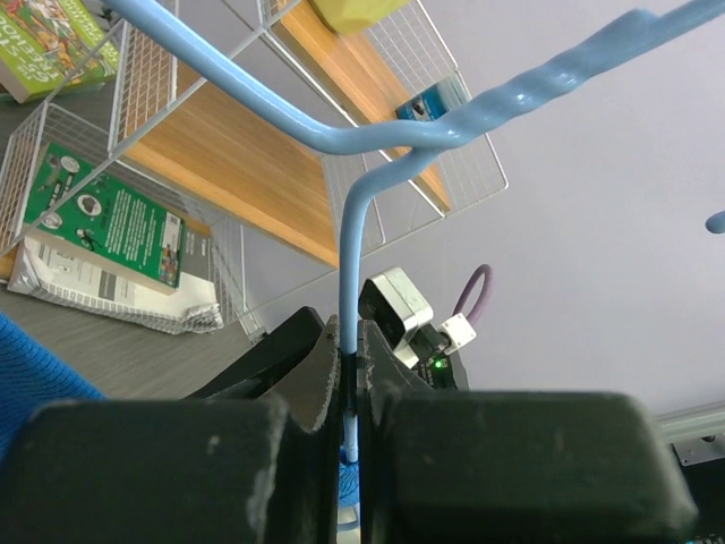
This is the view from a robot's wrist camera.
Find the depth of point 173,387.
0.596 metres
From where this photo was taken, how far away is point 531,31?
0.601 metres
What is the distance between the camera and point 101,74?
0.645 metres
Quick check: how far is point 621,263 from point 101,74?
0.802 metres
